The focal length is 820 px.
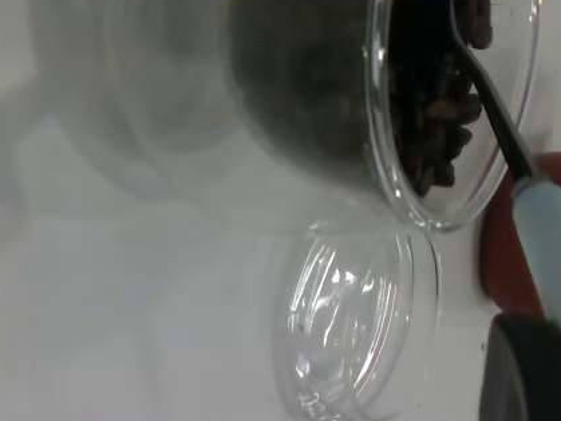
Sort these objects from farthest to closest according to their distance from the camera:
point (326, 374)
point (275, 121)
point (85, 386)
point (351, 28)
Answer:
point (326, 374) → point (85, 386) → point (275, 121) → point (351, 28)

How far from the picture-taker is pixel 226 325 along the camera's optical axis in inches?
10.17

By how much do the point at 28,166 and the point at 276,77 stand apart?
0.060m

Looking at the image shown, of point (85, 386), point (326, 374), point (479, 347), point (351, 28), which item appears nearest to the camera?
point (351, 28)

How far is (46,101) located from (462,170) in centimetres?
9.9

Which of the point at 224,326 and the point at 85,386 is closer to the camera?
the point at 85,386

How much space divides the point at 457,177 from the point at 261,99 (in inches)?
2.05

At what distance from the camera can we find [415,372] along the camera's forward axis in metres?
0.386

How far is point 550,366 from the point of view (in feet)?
0.315

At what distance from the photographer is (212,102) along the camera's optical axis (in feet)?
0.760

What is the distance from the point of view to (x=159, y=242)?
0.226 meters

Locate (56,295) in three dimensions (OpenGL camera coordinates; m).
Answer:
(-0.054, -0.021, -0.199)

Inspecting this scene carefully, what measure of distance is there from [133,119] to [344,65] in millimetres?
71

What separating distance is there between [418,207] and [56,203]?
0.277ft

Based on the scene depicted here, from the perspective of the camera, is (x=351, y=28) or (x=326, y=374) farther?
(x=326, y=374)

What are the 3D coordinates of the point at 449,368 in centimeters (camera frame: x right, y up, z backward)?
(8.5, -7.9, -42.0)

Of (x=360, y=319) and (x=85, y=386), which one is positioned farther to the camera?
(x=360, y=319)

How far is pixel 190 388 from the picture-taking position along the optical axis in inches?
9.77

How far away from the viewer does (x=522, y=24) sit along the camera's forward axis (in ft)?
0.712

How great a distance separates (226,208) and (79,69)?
7.2 centimetres

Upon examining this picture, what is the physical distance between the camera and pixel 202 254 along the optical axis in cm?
24.2

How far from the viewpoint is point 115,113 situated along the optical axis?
0.204m

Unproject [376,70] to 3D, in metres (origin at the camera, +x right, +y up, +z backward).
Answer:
(0.018, 0.027, -0.155)
